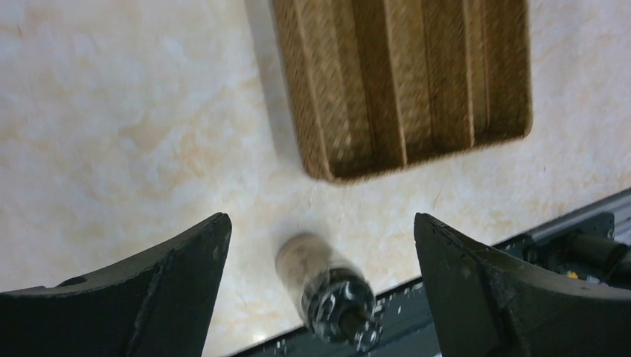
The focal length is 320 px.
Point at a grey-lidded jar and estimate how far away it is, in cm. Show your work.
Location: (332, 295)
Edges: (298, 312), (362, 276)
Span in pixels = √((362 - 298)² + (312 - 276)²) = 73 px
Real span ≈ 6.1 cm
Distance = focal length · real span / span in pixels = 320 · 6.1 / 73 = 26.7 cm
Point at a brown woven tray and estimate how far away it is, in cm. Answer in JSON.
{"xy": [408, 68], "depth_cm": 35.9}
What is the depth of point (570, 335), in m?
0.057
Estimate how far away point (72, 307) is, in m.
0.055
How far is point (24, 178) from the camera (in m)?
0.255
